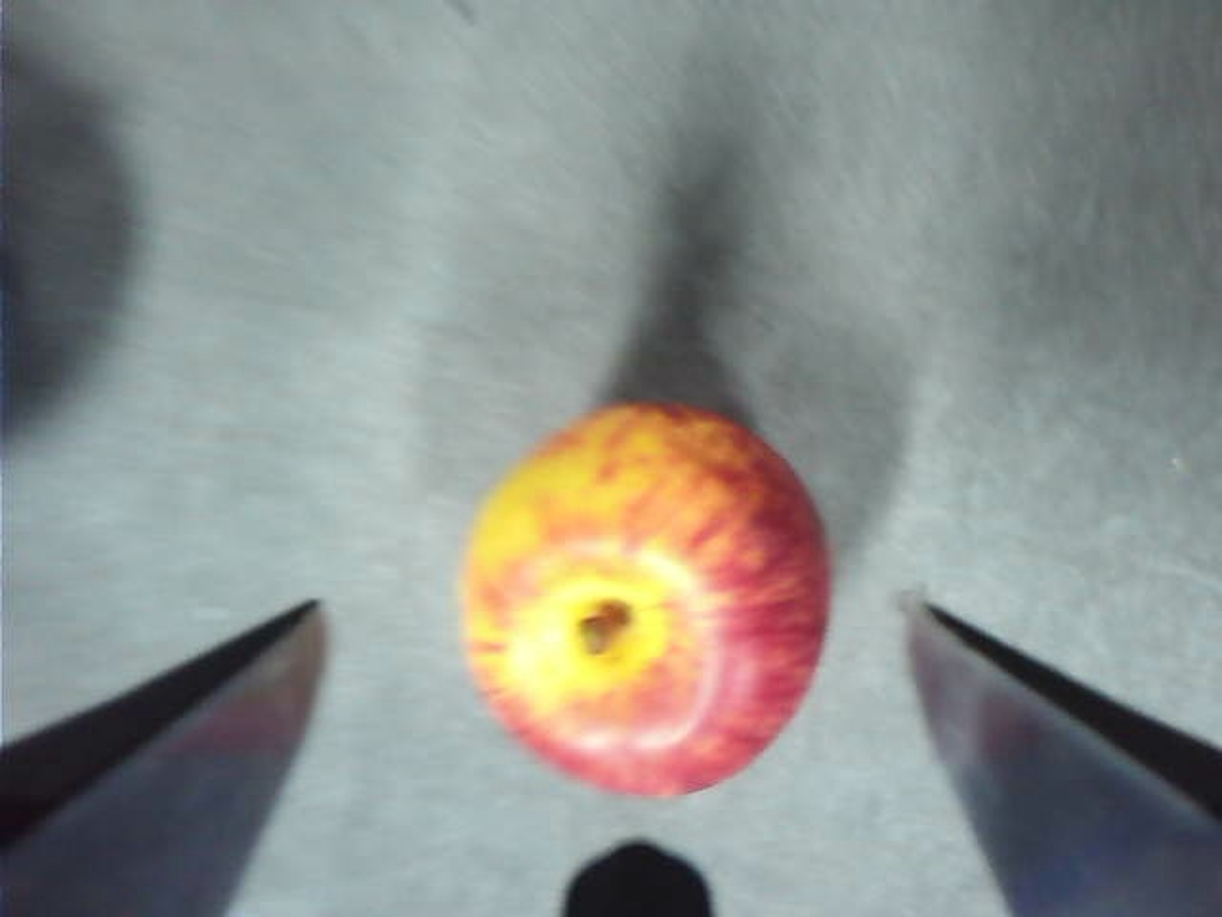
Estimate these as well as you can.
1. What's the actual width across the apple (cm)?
6.8
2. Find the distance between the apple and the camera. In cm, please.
14.4
